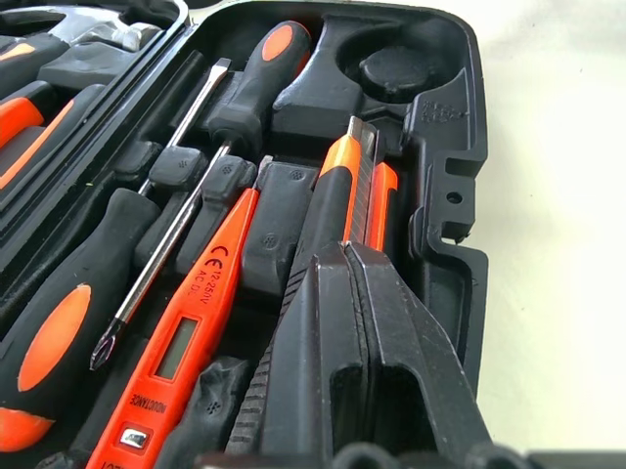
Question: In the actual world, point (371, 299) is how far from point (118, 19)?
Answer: 23.5 cm

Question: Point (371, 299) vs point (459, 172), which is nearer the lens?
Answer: point (371, 299)

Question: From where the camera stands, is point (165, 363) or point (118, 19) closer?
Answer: point (165, 363)

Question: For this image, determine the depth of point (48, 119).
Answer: 18.9 cm

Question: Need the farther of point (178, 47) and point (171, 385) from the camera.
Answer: point (178, 47)

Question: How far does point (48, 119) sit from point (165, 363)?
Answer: 15.3 cm

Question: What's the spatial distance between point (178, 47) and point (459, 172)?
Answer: 14.5 cm

